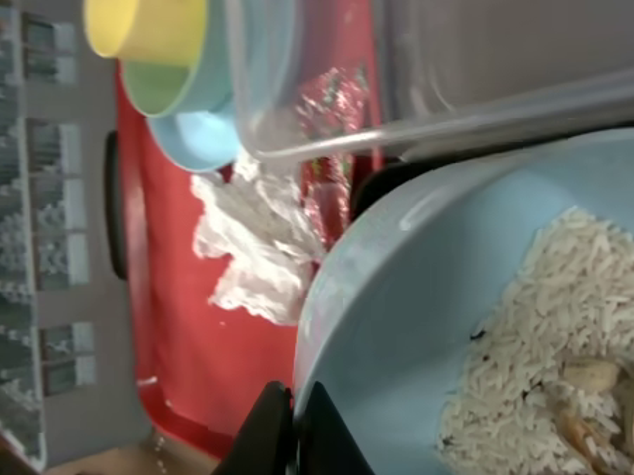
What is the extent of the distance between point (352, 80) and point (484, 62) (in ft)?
0.24

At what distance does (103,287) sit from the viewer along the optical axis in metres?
0.42

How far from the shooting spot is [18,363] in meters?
0.50

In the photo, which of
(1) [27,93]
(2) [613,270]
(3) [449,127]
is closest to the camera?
(2) [613,270]

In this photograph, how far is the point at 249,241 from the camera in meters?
0.28

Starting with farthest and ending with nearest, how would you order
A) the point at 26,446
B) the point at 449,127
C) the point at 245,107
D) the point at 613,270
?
1. the point at 26,446
2. the point at 245,107
3. the point at 449,127
4. the point at 613,270

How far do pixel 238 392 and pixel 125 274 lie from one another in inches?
6.90

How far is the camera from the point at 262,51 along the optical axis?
1.016ft

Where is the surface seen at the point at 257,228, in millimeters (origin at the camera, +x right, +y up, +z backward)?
(-36, 6, -276)

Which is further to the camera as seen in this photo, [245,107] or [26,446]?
[26,446]

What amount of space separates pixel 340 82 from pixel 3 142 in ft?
1.44

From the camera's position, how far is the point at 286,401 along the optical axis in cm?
8.4

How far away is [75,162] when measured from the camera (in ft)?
1.35

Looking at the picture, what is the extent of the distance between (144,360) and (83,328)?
65 millimetres

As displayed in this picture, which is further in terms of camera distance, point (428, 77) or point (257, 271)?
point (257, 271)

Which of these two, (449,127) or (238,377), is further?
(238,377)

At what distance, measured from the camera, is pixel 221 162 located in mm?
335

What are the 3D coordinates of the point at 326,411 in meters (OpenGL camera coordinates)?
(0.002, -0.029, -0.077)

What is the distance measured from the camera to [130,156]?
438 mm

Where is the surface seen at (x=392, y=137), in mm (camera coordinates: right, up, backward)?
(37, 50, -227)

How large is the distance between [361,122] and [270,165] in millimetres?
66

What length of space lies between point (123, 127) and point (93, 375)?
24.0 centimetres

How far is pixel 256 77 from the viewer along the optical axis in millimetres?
314
